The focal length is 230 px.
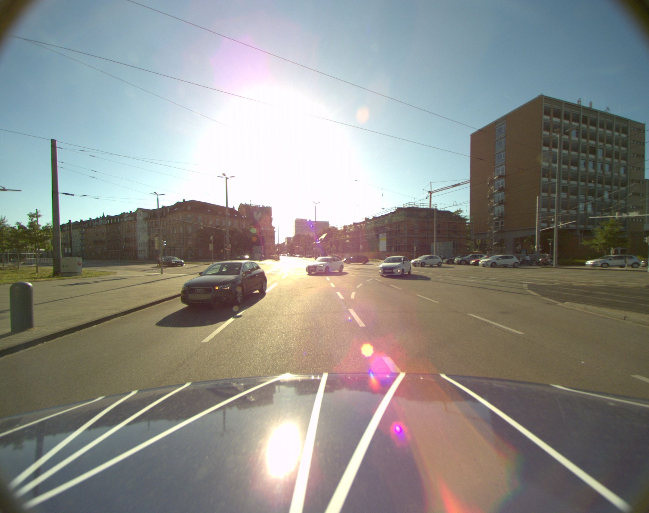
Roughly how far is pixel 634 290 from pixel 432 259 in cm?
1799

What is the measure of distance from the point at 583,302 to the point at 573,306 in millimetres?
1142

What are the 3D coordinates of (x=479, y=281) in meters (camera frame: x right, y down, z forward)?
(9.45, 1.39, 13.97)

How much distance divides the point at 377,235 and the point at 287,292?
65578 mm

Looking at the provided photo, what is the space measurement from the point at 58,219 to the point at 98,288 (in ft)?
34.1

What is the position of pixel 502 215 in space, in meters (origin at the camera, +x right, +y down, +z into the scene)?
(46.93, -11.63, 60.49)

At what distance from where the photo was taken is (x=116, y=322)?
6.03 meters

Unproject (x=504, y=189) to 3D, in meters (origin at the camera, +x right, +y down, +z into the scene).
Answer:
(47.64, -18.38, 60.76)

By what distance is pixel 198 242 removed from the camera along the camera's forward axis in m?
72.9

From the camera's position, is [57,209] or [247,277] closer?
[247,277]

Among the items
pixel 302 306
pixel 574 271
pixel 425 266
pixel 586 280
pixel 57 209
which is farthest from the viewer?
pixel 425 266

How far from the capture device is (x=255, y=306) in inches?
298

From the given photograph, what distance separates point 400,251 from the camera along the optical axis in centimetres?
5458

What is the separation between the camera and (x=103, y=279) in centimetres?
1619

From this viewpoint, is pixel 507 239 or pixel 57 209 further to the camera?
pixel 507 239

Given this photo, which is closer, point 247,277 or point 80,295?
point 247,277

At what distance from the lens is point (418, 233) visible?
191 feet

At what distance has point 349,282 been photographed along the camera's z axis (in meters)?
13.5

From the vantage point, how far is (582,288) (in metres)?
11.2

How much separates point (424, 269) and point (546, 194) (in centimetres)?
5469

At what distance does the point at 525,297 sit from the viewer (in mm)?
8993

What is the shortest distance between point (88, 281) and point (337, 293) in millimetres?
16844

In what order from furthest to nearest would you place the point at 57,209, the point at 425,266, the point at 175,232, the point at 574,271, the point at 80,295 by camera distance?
the point at 175,232 → the point at 425,266 → the point at 574,271 → the point at 57,209 → the point at 80,295
